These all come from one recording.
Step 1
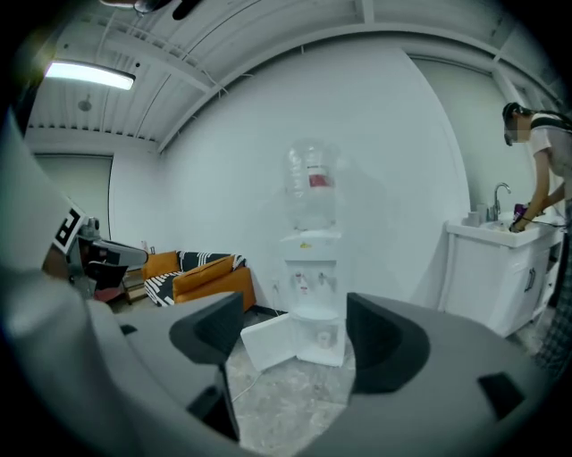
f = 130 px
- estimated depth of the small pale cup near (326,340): 0.67 m.
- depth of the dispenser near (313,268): 0.60 m.
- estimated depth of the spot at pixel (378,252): 0.79 m.
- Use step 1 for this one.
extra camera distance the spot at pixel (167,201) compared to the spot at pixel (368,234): 1.29 m.
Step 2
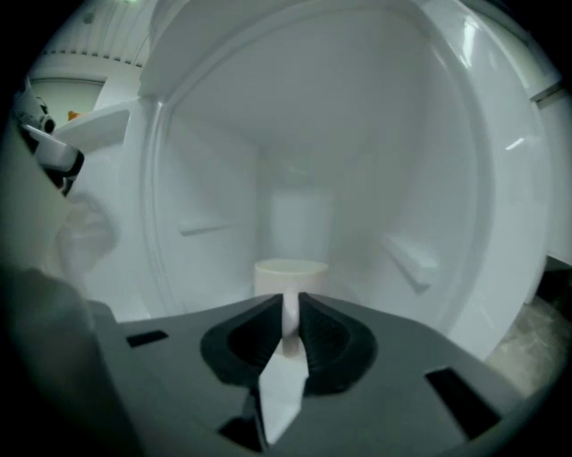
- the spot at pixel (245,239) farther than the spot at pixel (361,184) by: 0.06 m.
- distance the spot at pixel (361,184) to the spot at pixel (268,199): 0.15 m.
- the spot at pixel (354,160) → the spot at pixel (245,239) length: 0.21 m.
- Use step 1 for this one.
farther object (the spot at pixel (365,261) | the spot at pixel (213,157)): The spot at pixel (213,157).
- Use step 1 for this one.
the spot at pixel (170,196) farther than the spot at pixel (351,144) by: 1.24 m.
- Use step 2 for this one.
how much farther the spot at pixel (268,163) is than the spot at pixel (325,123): 0.08 m.
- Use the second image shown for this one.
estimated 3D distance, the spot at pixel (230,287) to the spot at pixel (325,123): 0.28 m.
